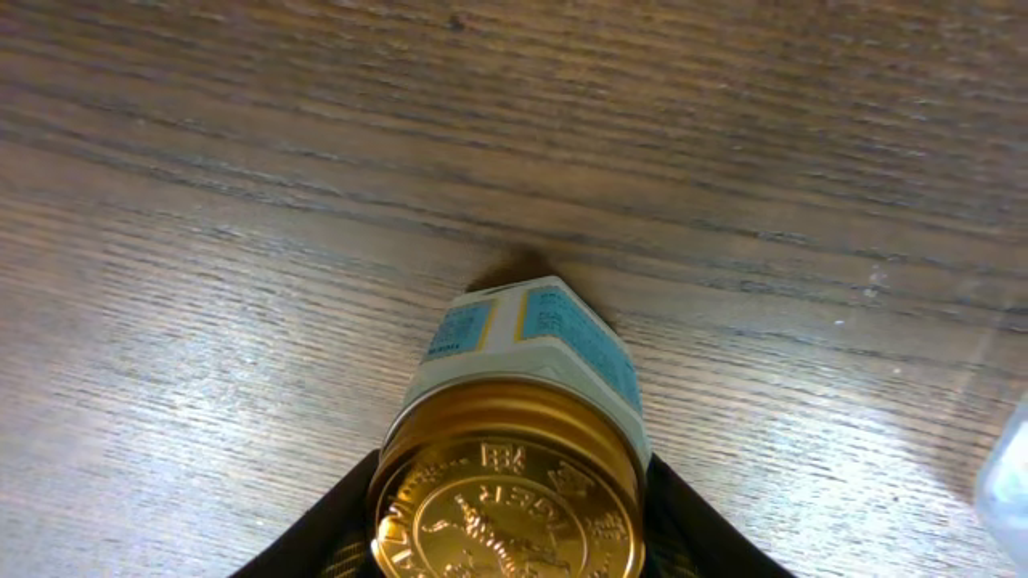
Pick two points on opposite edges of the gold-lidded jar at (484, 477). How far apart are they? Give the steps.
Actual size ≈ 3.7 cm
Endpoints: (375, 477), (641, 477)
Apparent size = 641 - 375 = 266 px
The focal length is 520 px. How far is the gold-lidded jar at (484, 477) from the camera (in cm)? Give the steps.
Depth = focal length * actual size / apparent size = 520 * 3.7 / 266 = 7.2 cm
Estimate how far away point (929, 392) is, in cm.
11.2
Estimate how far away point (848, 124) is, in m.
0.095
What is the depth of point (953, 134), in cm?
9.4
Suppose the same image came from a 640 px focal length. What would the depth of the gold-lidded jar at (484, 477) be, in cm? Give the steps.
Depth = focal length * actual size / apparent size = 640 * 3.7 / 266 = 8.9 cm
